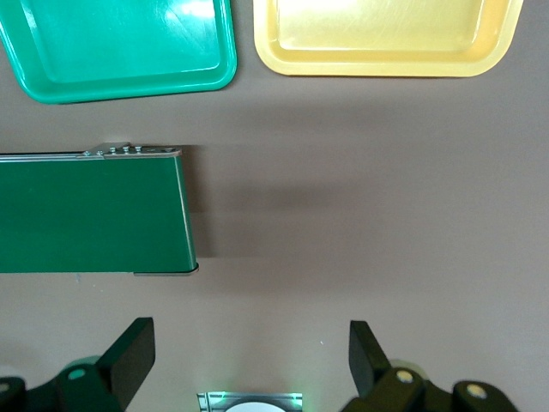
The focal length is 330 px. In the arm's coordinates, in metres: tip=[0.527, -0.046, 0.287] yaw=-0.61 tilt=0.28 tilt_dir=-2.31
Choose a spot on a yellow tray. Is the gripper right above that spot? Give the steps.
Yellow tray: at (305, 38)
Where the gripper would land: (274, 166)
Offset right in the picture ≈ 0.036 m
Offset up in the picture ≈ 0.149 m
Picture right, in the arm's axes = (cos(yaw), sin(yaw)) = (cos(-0.61), sin(-0.61)) = (0.820, -0.573)
Picture up, in the arm's axes = (-sin(yaw), cos(yaw)) = (0.573, 0.820)
Move = offset right × picture right + offset up × picture up = 0.036 × (0.820, -0.573) + 0.149 × (0.573, 0.820) = (0.115, 0.102) m
New position = tip + move = (0.527, -0.046) + (0.115, 0.102) = (0.642, 0.056) m
Distance to move = √(0.115² + 0.102²) = 0.154 m
Lined up (within 0.02 m)? 0.154 ≥ 0.02, so no
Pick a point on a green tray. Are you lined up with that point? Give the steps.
Green tray: at (94, 49)
Where the gripper would land: (274, 166)
Offset right in the picture ≈ -0.206 m
Offset up in the picture ≈ 0.140 m
Picture right, in the arm's axes = (cos(yaw), sin(yaw)) = (cos(-0.61), sin(-0.61)) = (0.820, -0.573)
Picture up, in the arm's axes = (-sin(yaw), cos(yaw)) = (0.573, 0.820)
Move = offset right × picture right + offset up × picture up = -0.206 × (0.820, -0.573) + 0.140 × (0.573, 0.820) = (-0.089, 0.233) m
New position = tip + move = (0.527, -0.046) + (-0.089, 0.233) = (0.438, 0.187) m
Distance to move = √((-0.089)² + 0.233²) = 0.249 m
Lined up (within 0.02 m)? 0.249 ≥ 0.02, so no
